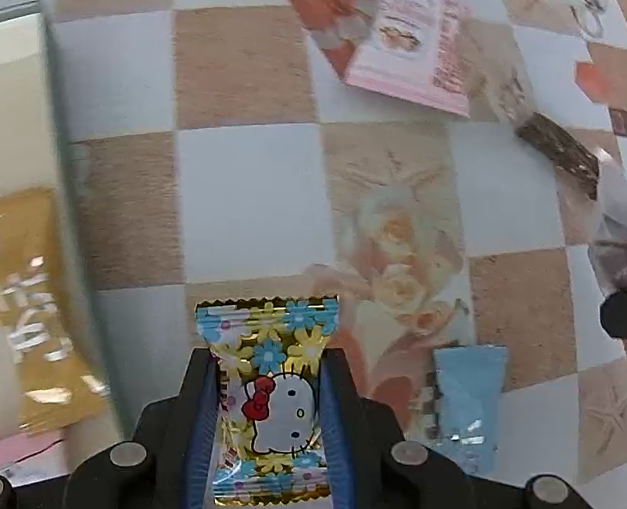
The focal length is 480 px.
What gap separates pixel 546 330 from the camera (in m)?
0.211

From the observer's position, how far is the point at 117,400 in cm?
16.1

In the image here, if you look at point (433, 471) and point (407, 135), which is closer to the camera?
point (433, 471)

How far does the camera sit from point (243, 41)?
19.8 centimetres

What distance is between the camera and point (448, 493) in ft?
0.217

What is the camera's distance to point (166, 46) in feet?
0.626

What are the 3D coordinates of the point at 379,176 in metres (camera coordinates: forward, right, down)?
(0.203, 0.029, -0.033)

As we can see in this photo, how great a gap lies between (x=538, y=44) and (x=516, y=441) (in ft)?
0.702

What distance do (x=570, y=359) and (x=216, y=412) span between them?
7.37 inches

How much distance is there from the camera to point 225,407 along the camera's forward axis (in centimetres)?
11.0

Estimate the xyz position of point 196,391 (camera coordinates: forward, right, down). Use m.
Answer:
(0.094, -0.024, 0.029)

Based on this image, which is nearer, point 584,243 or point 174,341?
point 174,341

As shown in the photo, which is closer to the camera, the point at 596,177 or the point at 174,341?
the point at 174,341

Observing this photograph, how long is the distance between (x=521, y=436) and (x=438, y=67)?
0.175 meters

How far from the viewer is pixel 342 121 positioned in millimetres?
203

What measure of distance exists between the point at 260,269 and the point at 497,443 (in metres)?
0.136

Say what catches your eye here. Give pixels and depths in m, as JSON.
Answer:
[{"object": "gold packet", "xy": [30, 304], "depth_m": 0.150}, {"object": "light blue packet", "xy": [468, 398], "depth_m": 0.189}]

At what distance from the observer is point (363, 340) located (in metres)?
0.192
